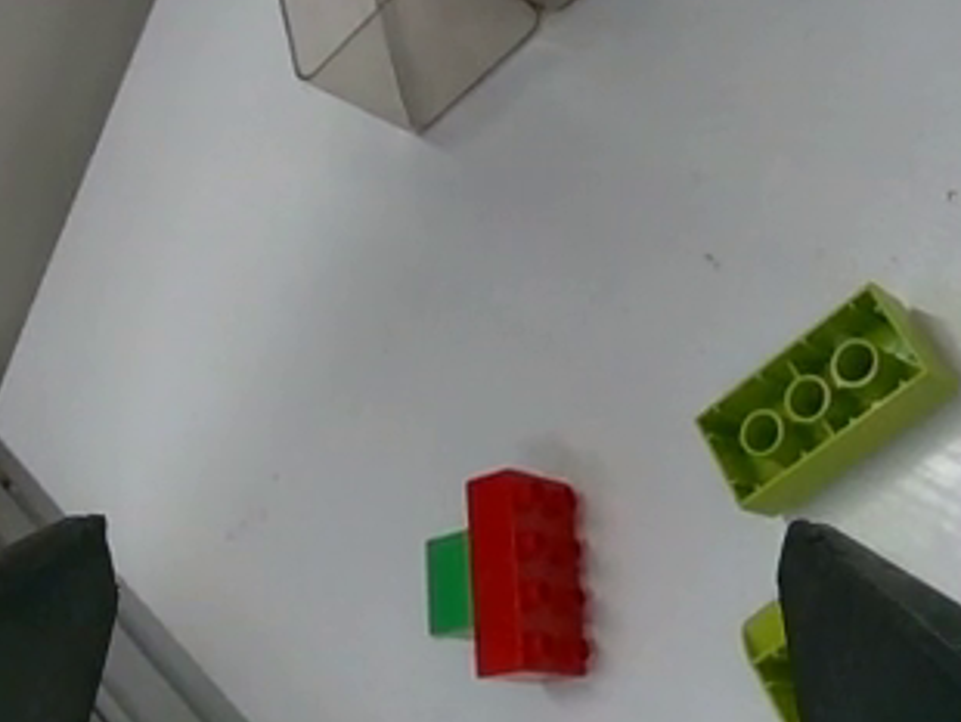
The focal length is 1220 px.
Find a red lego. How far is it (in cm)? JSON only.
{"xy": [528, 556], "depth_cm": 37.5}
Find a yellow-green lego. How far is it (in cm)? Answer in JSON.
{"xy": [866, 373], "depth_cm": 32.9}
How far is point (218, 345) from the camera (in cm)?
56.2
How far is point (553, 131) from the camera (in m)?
0.445
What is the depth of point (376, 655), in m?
0.447
